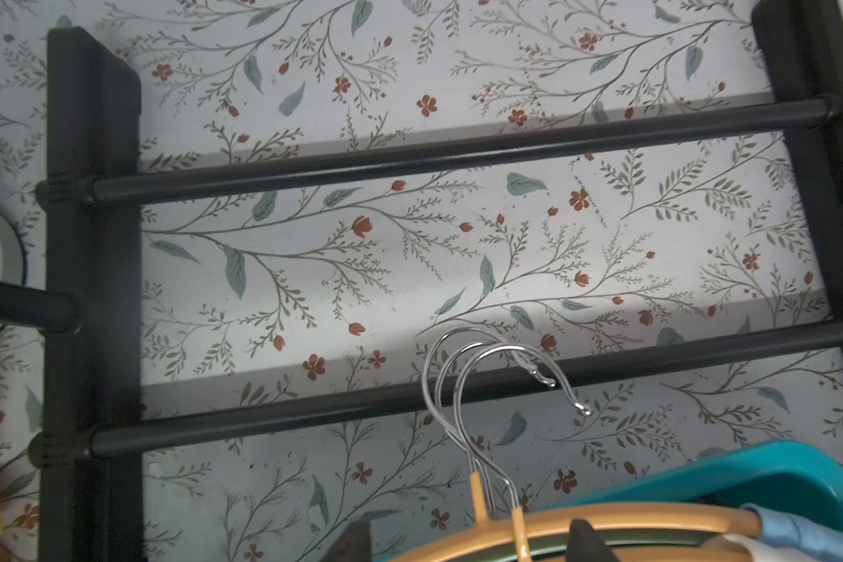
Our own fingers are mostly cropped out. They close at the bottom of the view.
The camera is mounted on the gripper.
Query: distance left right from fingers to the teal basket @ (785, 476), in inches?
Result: Just about 5.8 in to the right.
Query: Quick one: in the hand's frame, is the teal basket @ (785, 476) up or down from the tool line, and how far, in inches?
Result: Go 2.0 in down.
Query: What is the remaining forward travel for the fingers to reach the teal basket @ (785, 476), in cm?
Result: 6.5 cm or so.
